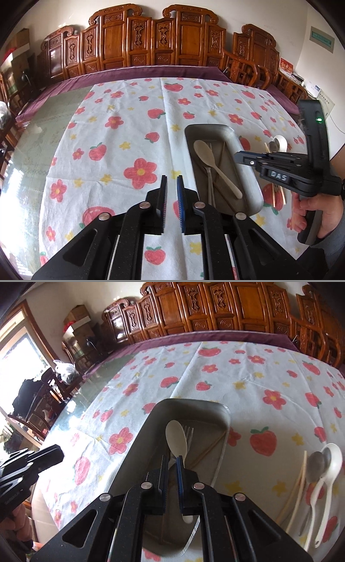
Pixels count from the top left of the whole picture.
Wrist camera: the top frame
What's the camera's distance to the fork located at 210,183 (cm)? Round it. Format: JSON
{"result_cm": 25}

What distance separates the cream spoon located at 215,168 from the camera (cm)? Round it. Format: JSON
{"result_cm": 27}

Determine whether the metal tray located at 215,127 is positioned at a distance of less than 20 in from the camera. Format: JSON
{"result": true}

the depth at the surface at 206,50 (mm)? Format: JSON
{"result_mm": 975}

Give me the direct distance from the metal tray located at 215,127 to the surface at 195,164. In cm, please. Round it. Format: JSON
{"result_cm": 10}

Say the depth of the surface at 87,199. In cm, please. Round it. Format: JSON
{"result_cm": 21}

